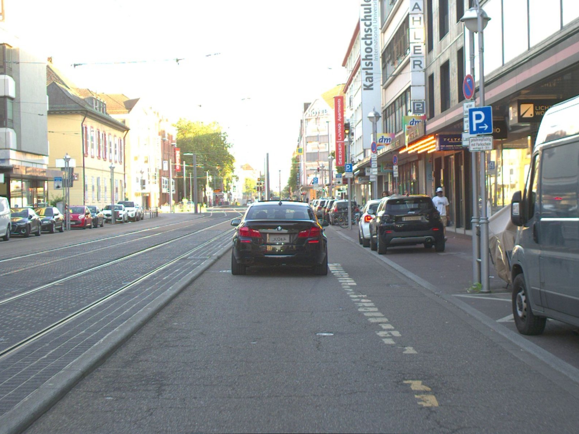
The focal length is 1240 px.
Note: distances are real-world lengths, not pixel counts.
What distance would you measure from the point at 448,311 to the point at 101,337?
5.46 meters

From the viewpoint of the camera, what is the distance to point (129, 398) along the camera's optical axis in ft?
31.2

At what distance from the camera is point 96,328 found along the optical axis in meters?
13.9

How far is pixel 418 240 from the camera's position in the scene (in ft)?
108

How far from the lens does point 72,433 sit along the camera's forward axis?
8003mm

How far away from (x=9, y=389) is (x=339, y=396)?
99.1 inches

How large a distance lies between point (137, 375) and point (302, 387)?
159 centimetres

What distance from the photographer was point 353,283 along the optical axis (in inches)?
864

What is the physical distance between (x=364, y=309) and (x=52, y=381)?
296 inches

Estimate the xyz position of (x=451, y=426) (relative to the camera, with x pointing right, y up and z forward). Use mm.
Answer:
(1088, -1401, 8353)

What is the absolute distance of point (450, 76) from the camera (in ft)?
162

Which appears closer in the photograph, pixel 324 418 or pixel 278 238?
pixel 324 418

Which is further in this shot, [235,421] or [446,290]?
[446,290]

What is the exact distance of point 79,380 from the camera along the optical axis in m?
9.95

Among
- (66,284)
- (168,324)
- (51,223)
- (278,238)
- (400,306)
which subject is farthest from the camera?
(51,223)

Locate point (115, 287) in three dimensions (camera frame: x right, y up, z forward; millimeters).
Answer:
(-2825, -1135, 20183)

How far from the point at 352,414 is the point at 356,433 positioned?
2.32 feet

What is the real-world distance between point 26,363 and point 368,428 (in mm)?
3982

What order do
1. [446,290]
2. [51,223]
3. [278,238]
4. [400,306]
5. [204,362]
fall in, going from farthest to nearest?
[51,223] → [278,238] → [446,290] → [400,306] → [204,362]

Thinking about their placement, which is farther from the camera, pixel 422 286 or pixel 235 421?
pixel 422 286

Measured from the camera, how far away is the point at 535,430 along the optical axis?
808 centimetres

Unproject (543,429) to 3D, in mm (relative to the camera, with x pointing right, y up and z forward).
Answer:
(1695, -1413, 8280)

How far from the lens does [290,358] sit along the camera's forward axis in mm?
11540
